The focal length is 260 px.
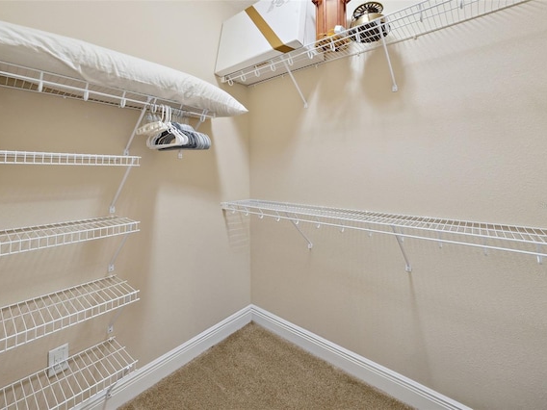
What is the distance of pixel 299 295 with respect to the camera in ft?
6.22

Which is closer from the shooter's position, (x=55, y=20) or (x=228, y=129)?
(x=55, y=20)

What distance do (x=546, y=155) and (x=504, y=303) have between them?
646 millimetres

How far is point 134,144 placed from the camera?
1.40 meters

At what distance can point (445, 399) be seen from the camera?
1.34m

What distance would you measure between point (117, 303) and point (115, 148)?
805 mm

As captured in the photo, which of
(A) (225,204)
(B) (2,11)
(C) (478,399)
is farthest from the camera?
(A) (225,204)

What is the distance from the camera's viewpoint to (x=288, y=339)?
196cm

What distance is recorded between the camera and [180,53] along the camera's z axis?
157 cm

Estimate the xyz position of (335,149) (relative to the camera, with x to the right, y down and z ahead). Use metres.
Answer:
(0.38, -0.35, 1.64)

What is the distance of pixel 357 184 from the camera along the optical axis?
1.57 m

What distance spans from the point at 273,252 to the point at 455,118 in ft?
4.51

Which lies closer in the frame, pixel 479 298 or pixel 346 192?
pixel 479 298

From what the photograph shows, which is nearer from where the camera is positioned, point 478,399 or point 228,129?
point 478,399

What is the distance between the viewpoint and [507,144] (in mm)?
1151

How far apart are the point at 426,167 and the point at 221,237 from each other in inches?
53.5

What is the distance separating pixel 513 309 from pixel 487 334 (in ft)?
0.54

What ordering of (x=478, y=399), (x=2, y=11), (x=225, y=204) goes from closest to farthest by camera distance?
1. (x=2, y=11)
2. (x=478, y=399)
3. (x=225, y=204)

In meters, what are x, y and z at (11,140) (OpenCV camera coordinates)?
(-1.07, -0.26, 1.02)

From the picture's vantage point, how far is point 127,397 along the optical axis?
4.65 feet

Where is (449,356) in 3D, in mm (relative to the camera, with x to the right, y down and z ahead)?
(870, 753, 1334)

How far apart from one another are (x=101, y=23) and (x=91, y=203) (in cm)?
87

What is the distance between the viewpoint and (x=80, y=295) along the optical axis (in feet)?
3.86
